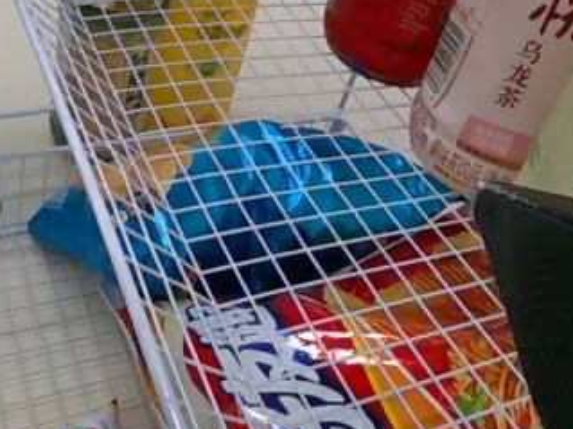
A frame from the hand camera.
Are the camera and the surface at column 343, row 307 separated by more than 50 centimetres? No
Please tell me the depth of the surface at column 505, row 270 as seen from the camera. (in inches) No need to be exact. Approx. 4 inches
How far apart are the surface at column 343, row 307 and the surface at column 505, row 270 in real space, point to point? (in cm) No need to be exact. Approx. 19 centimetres
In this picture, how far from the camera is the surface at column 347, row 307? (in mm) Approx. 288 millimetres
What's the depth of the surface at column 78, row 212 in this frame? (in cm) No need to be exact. Approx. 32 centimetres
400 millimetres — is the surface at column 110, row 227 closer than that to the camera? Yes
